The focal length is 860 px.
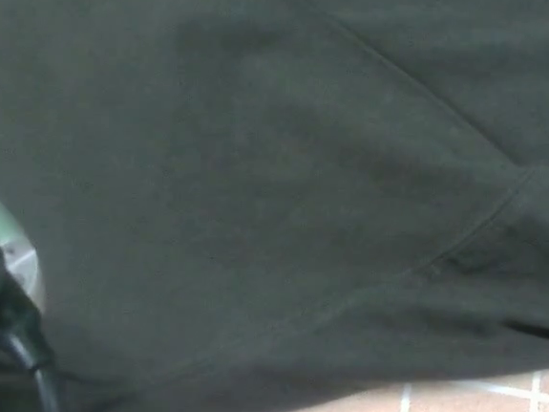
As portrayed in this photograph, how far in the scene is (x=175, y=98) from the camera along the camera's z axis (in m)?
0.33

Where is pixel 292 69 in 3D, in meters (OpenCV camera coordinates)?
(0.007, -0.053, 0.338)

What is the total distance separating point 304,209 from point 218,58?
68 millimetres

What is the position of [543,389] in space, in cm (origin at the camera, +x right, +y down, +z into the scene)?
(9.9, 6.7, 31.1)

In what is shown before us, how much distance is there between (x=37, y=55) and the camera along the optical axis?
337 mm

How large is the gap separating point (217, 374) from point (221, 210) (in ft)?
0.20

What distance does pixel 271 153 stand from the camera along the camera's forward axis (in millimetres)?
330

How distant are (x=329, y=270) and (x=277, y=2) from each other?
4.29 inches

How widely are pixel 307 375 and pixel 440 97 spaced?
0.12m

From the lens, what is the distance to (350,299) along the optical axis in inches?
12.45

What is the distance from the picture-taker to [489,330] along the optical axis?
1.029ft

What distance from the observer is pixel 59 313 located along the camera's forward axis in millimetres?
312

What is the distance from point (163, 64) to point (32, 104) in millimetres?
51

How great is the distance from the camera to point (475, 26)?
0.34 metres

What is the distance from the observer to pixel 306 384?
0.31 meters

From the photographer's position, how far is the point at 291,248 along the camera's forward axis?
0.32 meters

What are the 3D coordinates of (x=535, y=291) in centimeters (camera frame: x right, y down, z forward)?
(9.7, 3.2, 31.7)

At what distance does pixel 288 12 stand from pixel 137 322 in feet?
0.44
